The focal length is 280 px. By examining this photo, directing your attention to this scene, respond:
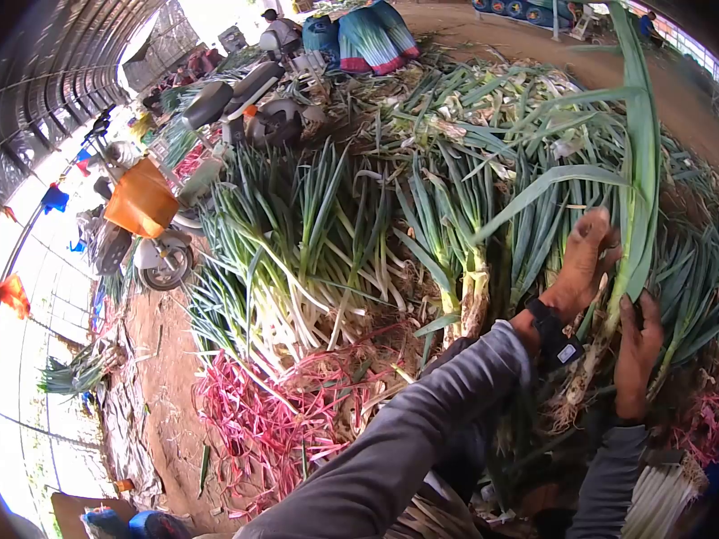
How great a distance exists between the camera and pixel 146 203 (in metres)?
0.813

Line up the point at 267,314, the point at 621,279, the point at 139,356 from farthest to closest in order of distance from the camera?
the point at 139,356, the point at 267,314, the point at 621,279

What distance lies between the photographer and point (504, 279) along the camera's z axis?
0.775 meters

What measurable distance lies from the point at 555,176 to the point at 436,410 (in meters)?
0.338

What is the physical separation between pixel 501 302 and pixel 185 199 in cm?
144.3

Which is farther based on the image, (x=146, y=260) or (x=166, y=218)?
(x=146, y=260)

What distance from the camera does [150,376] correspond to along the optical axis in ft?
3.947

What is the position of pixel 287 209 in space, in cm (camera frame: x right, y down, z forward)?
(-25.2, -21.1, 93.3)

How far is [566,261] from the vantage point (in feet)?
0.991

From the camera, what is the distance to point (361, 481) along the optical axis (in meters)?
0.189

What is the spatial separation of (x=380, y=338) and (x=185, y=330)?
1.058 m

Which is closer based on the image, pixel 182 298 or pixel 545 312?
pixel 545 312

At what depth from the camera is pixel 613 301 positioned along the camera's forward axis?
262 millimetres

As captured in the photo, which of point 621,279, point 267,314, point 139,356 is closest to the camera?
point 621,279

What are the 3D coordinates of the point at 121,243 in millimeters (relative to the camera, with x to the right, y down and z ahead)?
(-1081, -127, 903)

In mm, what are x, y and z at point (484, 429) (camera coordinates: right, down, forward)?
(185, 236, 329)

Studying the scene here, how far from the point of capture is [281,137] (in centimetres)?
130.4

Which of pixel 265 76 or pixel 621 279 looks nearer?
pixel 621 279

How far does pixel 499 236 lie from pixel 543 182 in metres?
0.581

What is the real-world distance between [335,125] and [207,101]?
0.810m

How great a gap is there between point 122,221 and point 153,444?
1203 mm

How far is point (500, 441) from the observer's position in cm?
57.6

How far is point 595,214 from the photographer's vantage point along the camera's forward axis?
28.7cm
